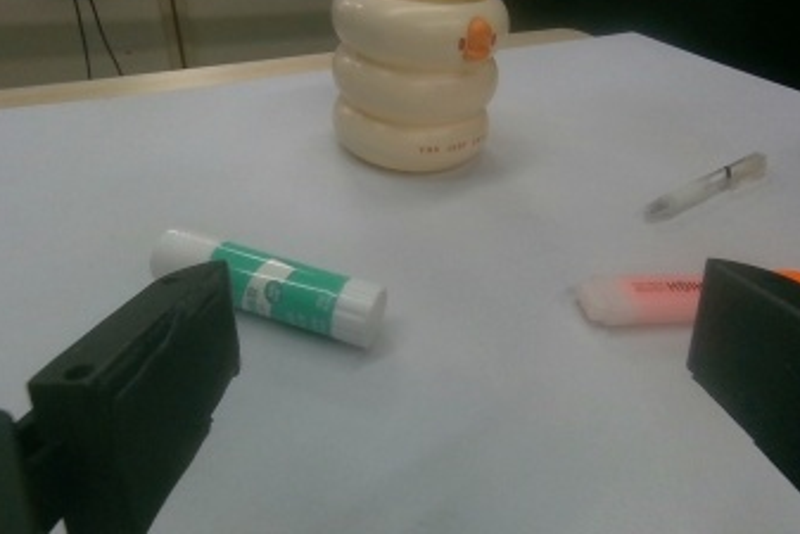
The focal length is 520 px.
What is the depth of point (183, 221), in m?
0.27
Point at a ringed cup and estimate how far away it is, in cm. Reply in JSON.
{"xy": [421, 72], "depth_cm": 28.1}
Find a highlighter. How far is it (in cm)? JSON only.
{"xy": [646, 297], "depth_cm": 23.1}
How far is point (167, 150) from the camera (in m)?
0.32
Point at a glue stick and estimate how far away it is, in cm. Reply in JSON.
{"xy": [271, 288], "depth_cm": 20.3}
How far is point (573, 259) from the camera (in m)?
0.27
